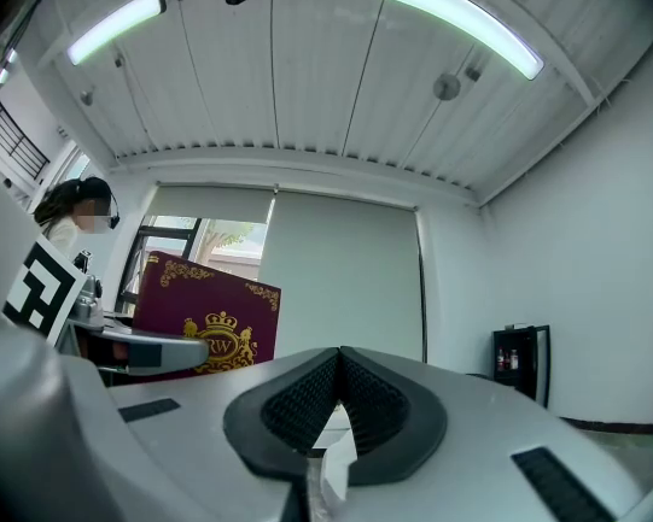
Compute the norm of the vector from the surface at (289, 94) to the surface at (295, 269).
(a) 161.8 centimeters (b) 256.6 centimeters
a
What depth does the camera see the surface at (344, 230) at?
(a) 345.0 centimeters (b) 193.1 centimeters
b
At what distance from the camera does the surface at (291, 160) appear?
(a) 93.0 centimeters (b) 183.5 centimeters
b
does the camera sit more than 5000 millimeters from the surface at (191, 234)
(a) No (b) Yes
a
